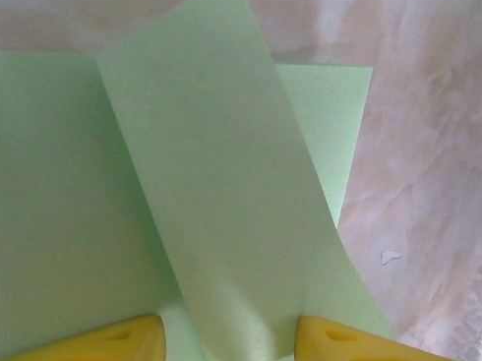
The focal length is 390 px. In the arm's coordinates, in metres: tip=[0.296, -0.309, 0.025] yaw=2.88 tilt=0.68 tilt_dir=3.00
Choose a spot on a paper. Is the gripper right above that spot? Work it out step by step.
Paper: pixel (15, 200)
Going straight down, the gripper lands at: (228, 334)
Error right in the image ≈ -0.038 m
Error up in the image ≈ 0.042 m
Image right, in the arm's axes = (cos(yaw), sin(yaw)) = (cos(2.88), sin(2.88)) = (-0.966, 0.259)
Image up, in the arm's axes = (-sin(yaw), cos(yaw)) = (-0.259, -0.966)
Move = error right × image right + error up × image up = -0.038 × (-0.966, 0.259) + 0.042 × (-0.259, -0.966) = (0.026, -0.050) m
Goal = tip + move = (0.296, -0.309) + (0.026, -0.050) = (0.322, -0.359) m
Length of the move = √(0.026² + (-0.050)²) = 0.056 m
Lined up (within 0.02 m)? 0.056 ≥ 0.02, so no
